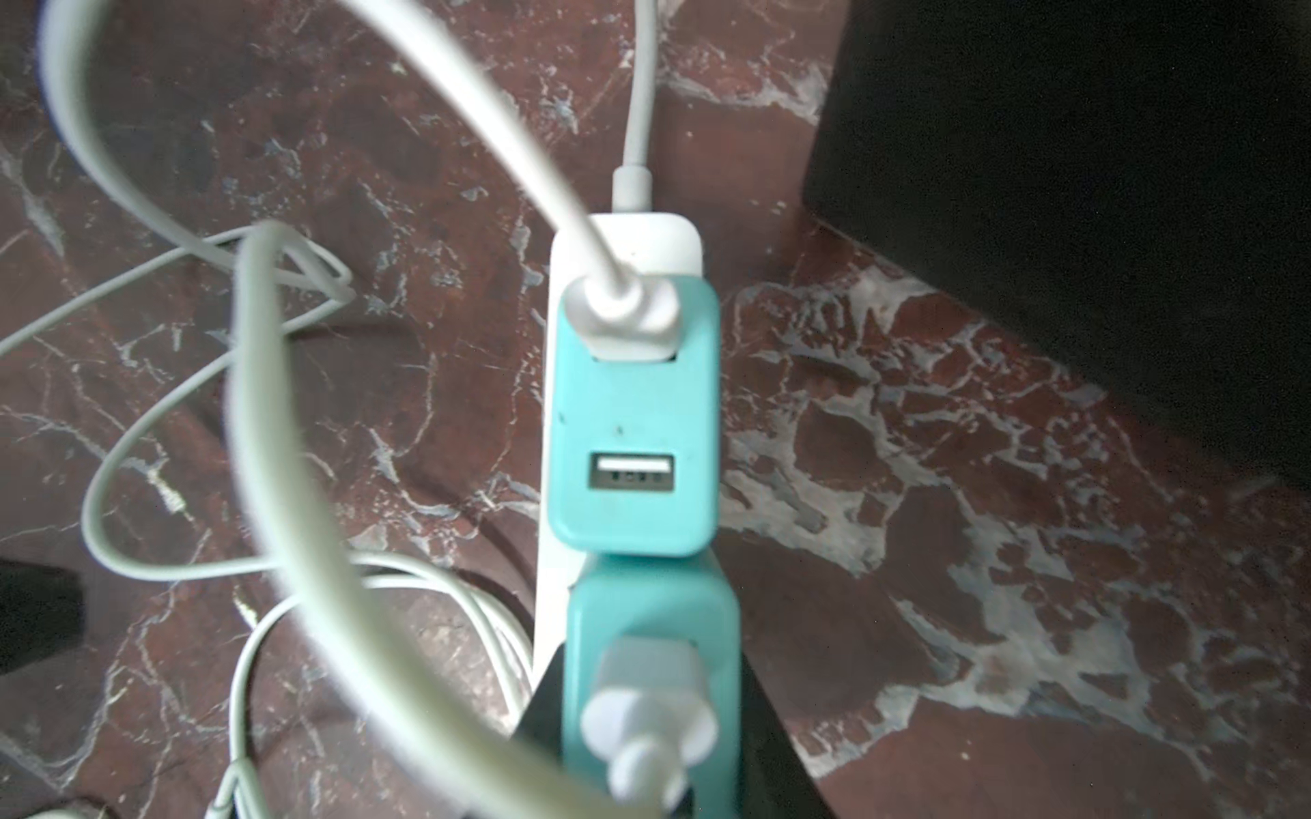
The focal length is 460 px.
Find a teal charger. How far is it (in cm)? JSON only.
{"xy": [635, 416], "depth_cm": 6.9}
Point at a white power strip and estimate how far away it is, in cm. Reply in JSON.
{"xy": [653, 243], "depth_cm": 12.1}
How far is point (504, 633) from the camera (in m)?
0.14
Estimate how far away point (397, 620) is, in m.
0.15
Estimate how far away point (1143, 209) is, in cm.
7.5
